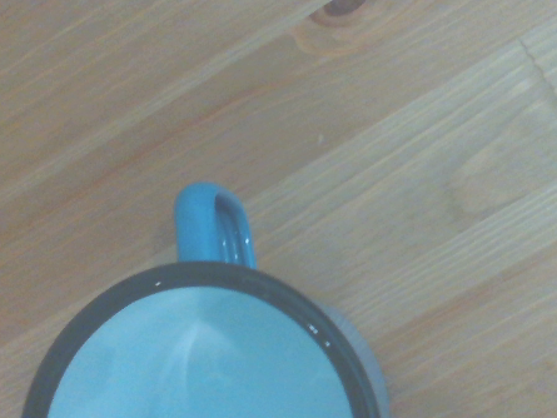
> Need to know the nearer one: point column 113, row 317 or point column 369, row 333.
point column 113, row 317
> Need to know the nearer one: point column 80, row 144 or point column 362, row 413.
point column 362, row 413
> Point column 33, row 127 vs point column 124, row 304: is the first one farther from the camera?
yep
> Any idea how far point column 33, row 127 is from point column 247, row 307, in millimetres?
143
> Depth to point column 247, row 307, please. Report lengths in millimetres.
189
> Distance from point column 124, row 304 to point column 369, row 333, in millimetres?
96
